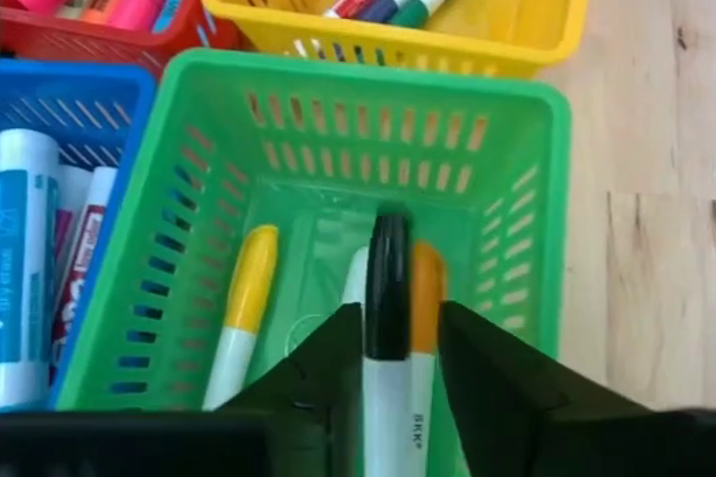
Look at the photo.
pre-approach gripper alignment for the black-capped marker @ x=388, y=341 = left: 0.1 inches, down: 0.5 inches
pre-approach gripper alignment for the green tray @ x=525, y=176 = right: 1.4 inches, up: 1.2 inches
the black-capped marker @ x=388, y=341 depth along approach from the gripper tips = 0.5 inches
